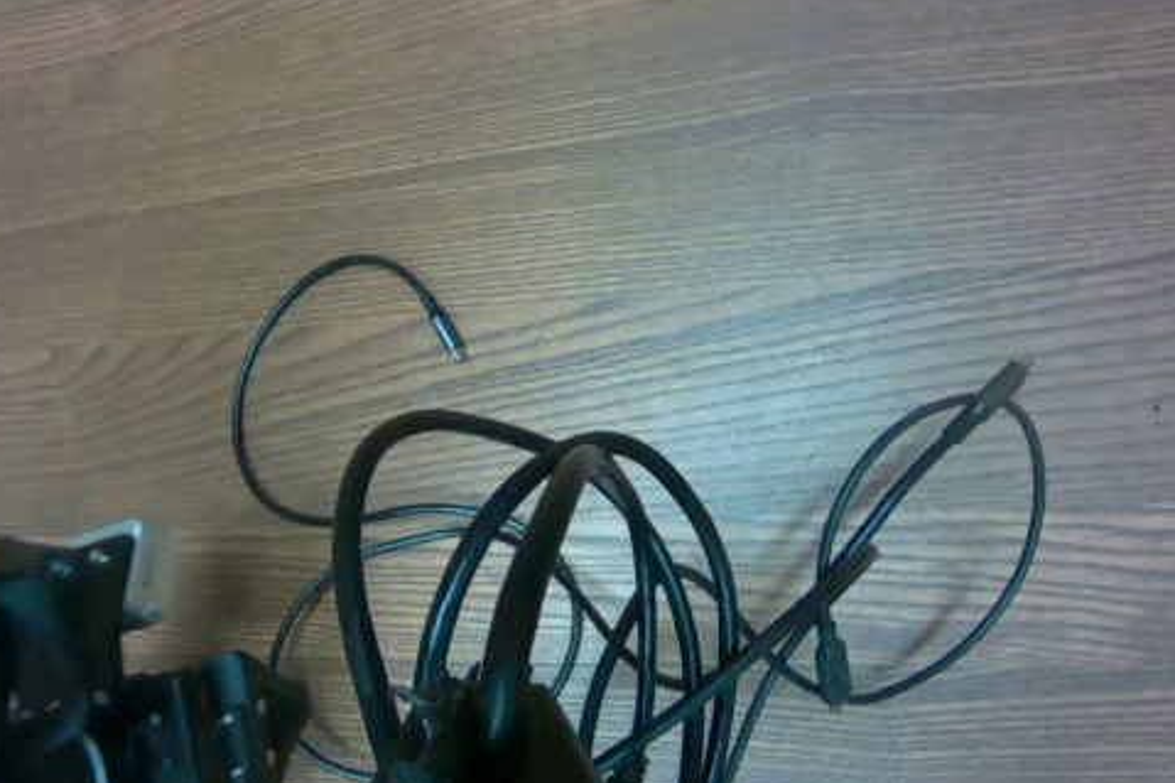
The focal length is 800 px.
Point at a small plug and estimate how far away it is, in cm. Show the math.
Position in the image: (997, 393)
Opposite edges: (950, 439), (1030, 359)
Apparent size = √((1030 − 950)² + (439 − 359)²) = 113 px
True size ≈ 5.4 cm
Depth = focal length × true size / apparent size = 800 × 5.4 / 113 = 38.2 cm
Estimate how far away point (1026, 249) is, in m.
0.388
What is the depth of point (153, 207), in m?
0.517
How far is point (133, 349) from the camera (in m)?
0.503
